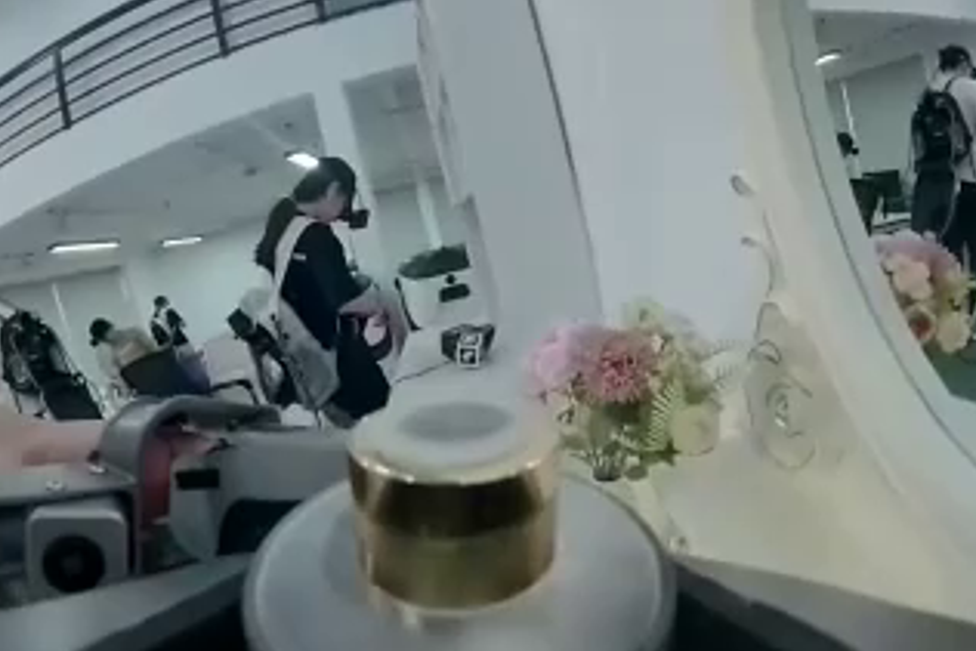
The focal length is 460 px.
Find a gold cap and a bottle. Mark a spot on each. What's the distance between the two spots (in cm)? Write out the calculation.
Gold cap: at (449, 479), depth ≈ 6.8 cm
Bottle: at (461, 615), depth ≈ 7.3 cm
Difference in the image plane ≈ 2.7 cm
Depth difference = 7.3 − 6.8 = 0.5 cm
Total distance = √(difference in the image plane² + depth difference²) = √(2.7² + 0.5²) = 2.7 cm
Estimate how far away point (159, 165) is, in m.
3.119
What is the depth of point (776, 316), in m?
0.389
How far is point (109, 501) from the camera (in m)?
0.113
